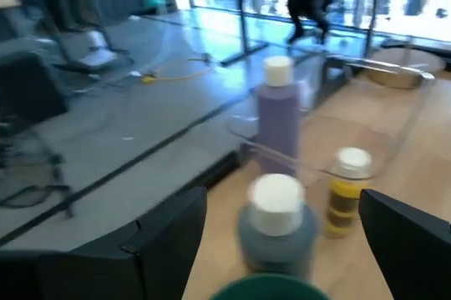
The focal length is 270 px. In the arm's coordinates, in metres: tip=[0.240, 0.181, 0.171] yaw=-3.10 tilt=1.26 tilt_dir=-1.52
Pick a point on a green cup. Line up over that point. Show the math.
Green cup: pixel (263, 287)
Where the gripper would land: (279, 274)
Offset right in the image ≈ -0.009 m
Offset up in the image ≈ -0.002 m
Image right, in the arm's axes = (cos(yaw), sin(yaw)) = (cos(-3.10), sin(-3.10)) = (-0.999, -0.042)
Image up, in the arm's axes = (-sin(yaw), cos(yaw)) = (0.042, -0.999)
Move = offset right × image right + offset up × image up = -0.009 × (-0.999, -0.042) + (-0.002) × (0.042, -0.999) = (0.009, 0.002) m
New position = tip + move = (0.240, 0.181) + (0.009, 0.002) = (0.249, 0.183) m
Distance to move = √(0.009² + 0.002²) = 0.009 m
Lined up before the move (within 0.02 m)? 0.009 < 0.02, so yes
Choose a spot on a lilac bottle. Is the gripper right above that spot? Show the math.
Lilac bottle: pixel (277, 92)
Where the gripper would land: (279, 274)
Offset right in the image ≈ 0.009 m
Offset up in the image ≈ 0.178 m
Image right, in the arm's axes = (cos(yaw), sin(yaw)) = (cos(-3.10), sin(-3.10)) = (-0.999, -0.042)
Image up, in the arm's axes = (-sin(yaw), cos(yaw)) = (0.042, -0.999)
Move = offset right × image right + offset up × image up = 0.009 × (-0.999, -0.042) + 0.178 × (0.042, -0.999) = (-0.002, -0.178) m
New position = tip + move = (0.240, 0.181) + (-0.002, -0.178) = (0.238, 0.003) m
Distance to move = √((-0.002)² + (-0.178)²) = 0.178 m
Lined up (within 0.02 m)? 0.178 ≥ 0.02, so no
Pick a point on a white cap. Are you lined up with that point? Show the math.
White cap: pixel (276, 190)
Where the gripper would land: (279, 274)
Offset right in the image ≈ -0.001 m
Offset up in the image ≈ 0.027 m
Image right, in the arm's axes = (cos(yaw), sin(yaw)) = (cos(-3.10), sin(-3.10)) = (-0.999, -0.042)
Image up, in the arm's axes = (-sin(yaw), cos(yaw)) = (0.042, -0.999)
Move = offset right × image right + offset up × image up = -0.001 × (-0.999, -0.042) + 0.027 × (0.042, -0.999) = (0.002, -0.027) m
New position = tip + move = (0.240, 0.181) + (0.002, -0.027) = (0.242, 0.154) m
Distance to move = √(0.002² + (-0.027)²) = 0.027 m
Lined up (within 0.02 m)? 0.027 ≥ 0.02, so no
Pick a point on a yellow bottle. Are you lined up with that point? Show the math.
Yellow bottle: pixel (353, 158)
Where the gripper would land: (279, 274)
Offset right in the image ≈ 0.075 m
Offset up in the image ≈ 0.116 m
Image right, in the arm's axes = (cos(yaw), sin(yaw)) = (cos(-3.10), sin(-3.10)) = (-0.999, -0.042)
Image up, in the arm's axes = (-sin(yaw), cos(yaw)) = (0.042, -0.999)
Move = offset right × image right + offset up × image up = 0.075 × (-0.999, -0.042) + 0.116 × (0.042, -0.999) = (-0.070, -0.119) m
New position = tip + move = (0.240, 0.181) + (-0.070, -0.119) = (0.170, 0.062) m
Distance to move = √((-0.070)² + (-0.119)²) = 0.138 m
Lined up (within 0.02 m)? 0.138 ≥ 0.02, so no
